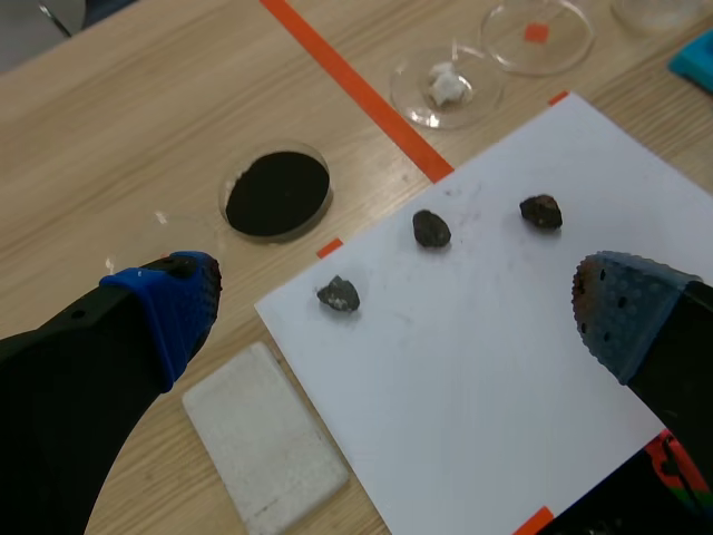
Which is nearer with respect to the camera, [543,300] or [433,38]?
[543,300]

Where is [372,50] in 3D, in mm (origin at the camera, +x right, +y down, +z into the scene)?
(11, -204, 394)

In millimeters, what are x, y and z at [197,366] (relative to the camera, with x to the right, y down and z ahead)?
(-109, 61, 292)

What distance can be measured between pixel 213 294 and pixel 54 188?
361 millimetres

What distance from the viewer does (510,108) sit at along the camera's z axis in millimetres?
348

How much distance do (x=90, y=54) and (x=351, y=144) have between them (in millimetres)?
310

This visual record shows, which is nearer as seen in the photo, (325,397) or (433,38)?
(325,397)

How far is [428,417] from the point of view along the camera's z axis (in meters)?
0.26

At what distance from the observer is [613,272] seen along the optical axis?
9.5cm

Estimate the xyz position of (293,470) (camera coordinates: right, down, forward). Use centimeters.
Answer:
(-3.8, 10.9, 24.4)

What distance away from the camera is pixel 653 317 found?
85 mm

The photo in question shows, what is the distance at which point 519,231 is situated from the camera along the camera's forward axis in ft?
0.99

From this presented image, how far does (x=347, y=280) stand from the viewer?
11.95 inches

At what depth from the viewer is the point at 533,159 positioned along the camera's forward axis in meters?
0.33

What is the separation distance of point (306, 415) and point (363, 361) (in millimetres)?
48

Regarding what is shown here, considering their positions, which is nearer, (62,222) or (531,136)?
(531,136)

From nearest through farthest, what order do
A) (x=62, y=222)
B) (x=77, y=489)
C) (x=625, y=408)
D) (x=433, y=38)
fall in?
(x=77, y=489)
(x=625, y=408)
(x=62, y=222)
(x=433, y=38)

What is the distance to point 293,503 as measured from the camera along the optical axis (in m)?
0.24

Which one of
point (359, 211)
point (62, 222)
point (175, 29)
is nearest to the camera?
point (359, 211)

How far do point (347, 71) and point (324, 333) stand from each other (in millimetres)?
240

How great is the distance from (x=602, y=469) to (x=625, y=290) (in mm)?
196

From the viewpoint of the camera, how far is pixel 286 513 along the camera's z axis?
0.24 m

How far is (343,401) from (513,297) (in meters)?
0.13
